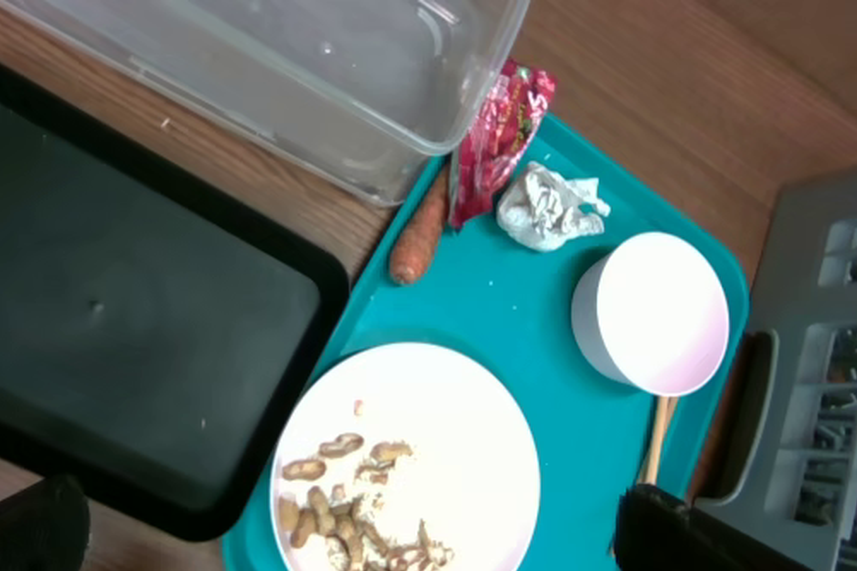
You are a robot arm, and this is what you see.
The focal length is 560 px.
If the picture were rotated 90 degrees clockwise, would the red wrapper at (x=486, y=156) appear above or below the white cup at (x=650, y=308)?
Above.

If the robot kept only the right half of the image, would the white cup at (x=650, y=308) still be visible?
Yes.

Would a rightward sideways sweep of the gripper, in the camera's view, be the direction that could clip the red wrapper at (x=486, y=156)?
Yes.

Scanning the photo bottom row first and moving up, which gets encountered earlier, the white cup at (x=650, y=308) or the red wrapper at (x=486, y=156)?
The white cup.

